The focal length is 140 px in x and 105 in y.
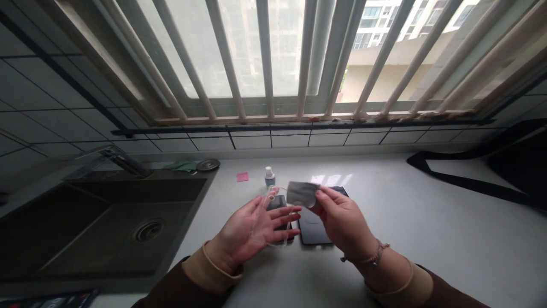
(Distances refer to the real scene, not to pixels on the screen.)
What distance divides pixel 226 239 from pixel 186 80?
7.621 metres

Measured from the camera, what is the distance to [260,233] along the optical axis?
0.263 metres

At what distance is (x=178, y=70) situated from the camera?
442.8cm

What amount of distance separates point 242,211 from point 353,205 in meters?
0.205

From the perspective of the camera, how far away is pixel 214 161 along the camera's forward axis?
0.554 metres

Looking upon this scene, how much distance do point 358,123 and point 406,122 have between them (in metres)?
0.170

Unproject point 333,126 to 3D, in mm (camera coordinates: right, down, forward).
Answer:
(201, -138, 495)

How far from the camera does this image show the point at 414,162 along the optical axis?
0.526 meters

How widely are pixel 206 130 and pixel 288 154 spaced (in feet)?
1.098

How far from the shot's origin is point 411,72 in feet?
1.248

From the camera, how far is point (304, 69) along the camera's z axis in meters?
0.368

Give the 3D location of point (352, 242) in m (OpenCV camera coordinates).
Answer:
(0.116, 0.181, 0.212)

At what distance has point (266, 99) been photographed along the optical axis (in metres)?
0.423

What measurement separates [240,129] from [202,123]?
12.9 centimetres

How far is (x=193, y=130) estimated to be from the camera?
1.588 feet

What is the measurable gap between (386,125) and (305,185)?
1.517ft

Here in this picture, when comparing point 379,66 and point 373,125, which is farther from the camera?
point 373,125

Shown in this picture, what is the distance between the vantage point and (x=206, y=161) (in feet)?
1.805

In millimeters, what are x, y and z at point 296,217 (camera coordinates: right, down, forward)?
(41, 181, 295)
